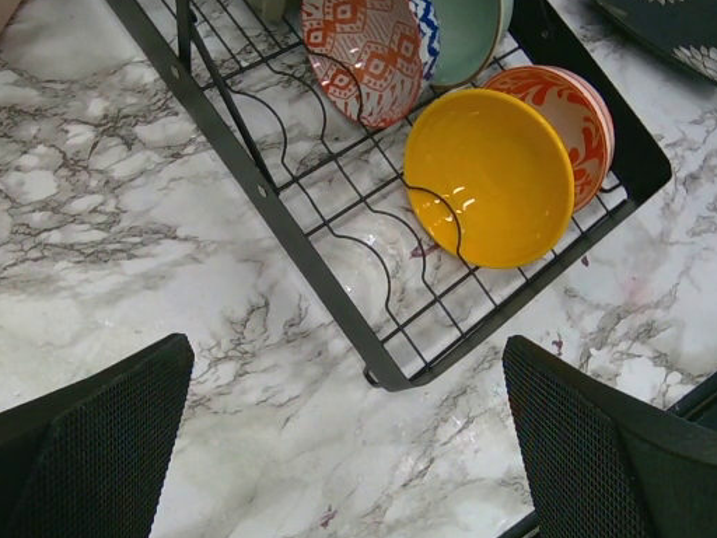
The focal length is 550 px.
Point (157, 86) is at a depth of 16in.
The distance separating point (248, 139) and point (338, 205) is roughly 4in.
Of point (248, 139) and point (693, 481), the more distant from the viewpoint is point (248, 139).
A straight line from point (353, 327) to point (247, 374) would be 3in long.
